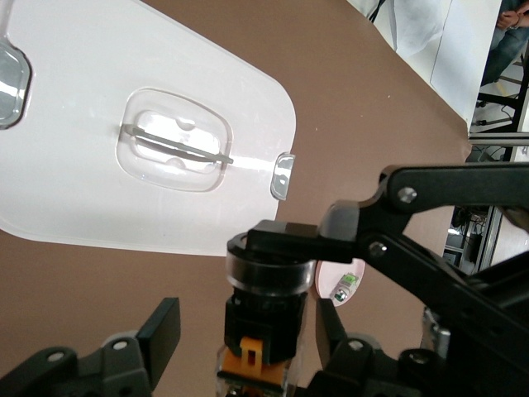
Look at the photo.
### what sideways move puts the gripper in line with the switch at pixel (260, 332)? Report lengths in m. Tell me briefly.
About 0.007 m right, I think.

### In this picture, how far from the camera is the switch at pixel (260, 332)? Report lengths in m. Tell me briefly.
Approximately 0.150 m.

